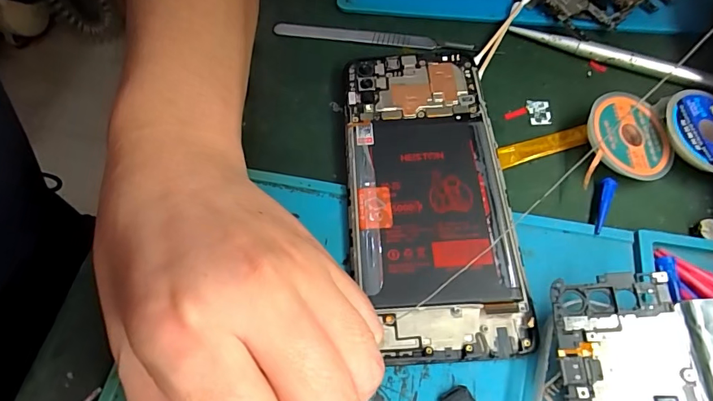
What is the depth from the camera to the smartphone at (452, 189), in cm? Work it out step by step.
Edges: (388, 55), (457, 360)
Physical size parallel to the image plane ≈ 14.9 cm
Apparent size = √((457 − 388)² + (360 − 55)²) = 313 px
Focal length ≈ 430 px
Distance = focal length × physical size ÷ apparent size = 430 × 14.9 ÷ 313 = 20.5 cm
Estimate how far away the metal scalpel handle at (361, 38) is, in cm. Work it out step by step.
Edges: (272, 28), (474, 47)
Physical size parallel to the image plane ≈ 12.2 cm
Apparent size = √((474 − 272)² + (47 − 28)²) = 203 px
Distance = focal length × physical size ÷ apparent size = 430 × 12.2 ÷ 203 = 25.8 cm
